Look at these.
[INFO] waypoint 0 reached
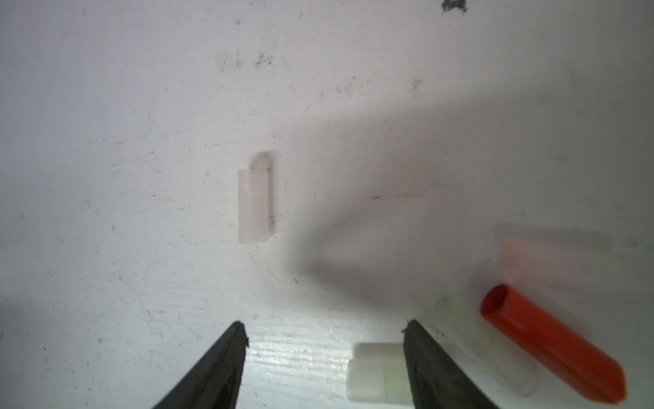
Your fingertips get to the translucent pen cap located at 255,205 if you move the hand 4cm left, 3cm up and 5cm forward.
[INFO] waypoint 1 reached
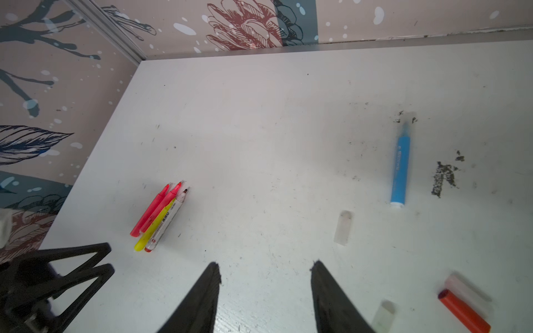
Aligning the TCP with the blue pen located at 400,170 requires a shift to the right.
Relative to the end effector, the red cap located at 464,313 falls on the right.
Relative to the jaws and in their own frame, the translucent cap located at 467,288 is 23cm right, 12cm down and 6cm forward.
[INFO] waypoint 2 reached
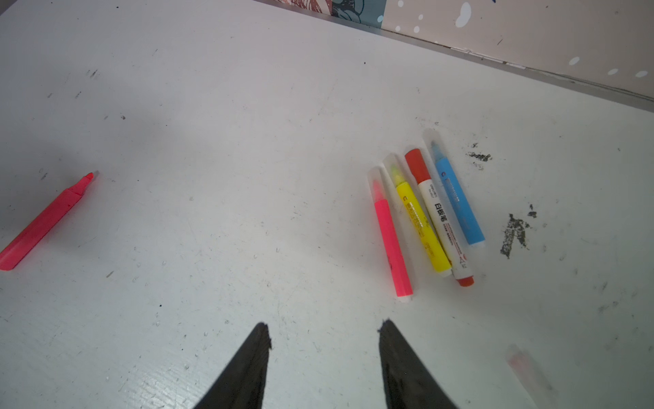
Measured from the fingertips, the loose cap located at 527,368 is 24cm away.
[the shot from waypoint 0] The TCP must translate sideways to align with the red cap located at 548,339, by 8cm right.
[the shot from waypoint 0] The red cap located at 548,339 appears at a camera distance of 8cm.
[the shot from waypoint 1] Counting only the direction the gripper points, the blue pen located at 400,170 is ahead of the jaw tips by 16cm.
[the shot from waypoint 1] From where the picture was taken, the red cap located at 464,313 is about 20cm away.
